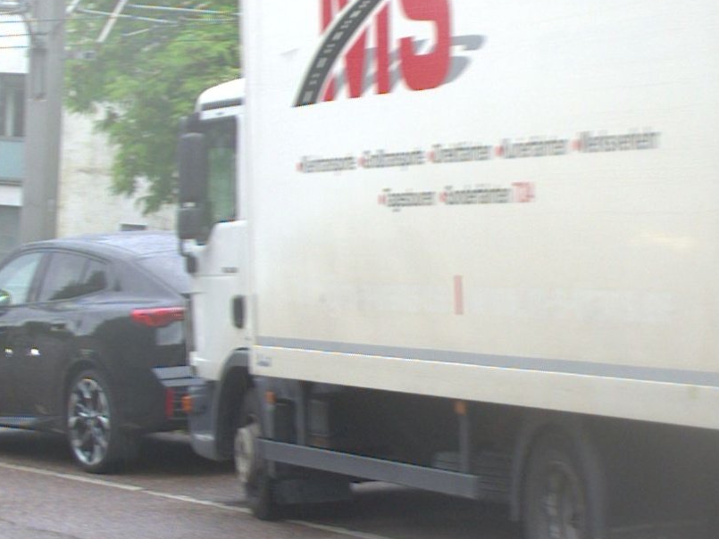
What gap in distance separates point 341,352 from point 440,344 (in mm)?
1377

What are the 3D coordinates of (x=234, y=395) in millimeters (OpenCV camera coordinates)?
(-743, 745, 18134)

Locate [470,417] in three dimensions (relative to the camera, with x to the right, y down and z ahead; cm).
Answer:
(59, 78, 1619)

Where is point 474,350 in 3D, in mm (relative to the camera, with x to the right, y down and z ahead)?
(522, 362, 13833)

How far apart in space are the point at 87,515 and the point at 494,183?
500 centimetres

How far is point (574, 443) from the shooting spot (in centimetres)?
1316

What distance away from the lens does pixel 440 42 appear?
46.5ft

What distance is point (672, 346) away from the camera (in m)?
11.9

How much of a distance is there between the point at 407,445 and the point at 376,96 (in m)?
2.18

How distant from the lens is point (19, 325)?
21.9m

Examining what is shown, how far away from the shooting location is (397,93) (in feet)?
48.0

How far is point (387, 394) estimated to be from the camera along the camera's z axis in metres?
16.4

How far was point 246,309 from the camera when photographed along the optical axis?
1755cm

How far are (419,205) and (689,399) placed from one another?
10.2 ft

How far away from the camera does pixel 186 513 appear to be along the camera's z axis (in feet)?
57.8

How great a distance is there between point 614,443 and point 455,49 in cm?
213

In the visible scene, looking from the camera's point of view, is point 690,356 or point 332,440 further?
point 332,440

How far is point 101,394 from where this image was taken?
2066 cm

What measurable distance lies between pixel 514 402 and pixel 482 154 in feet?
3.67
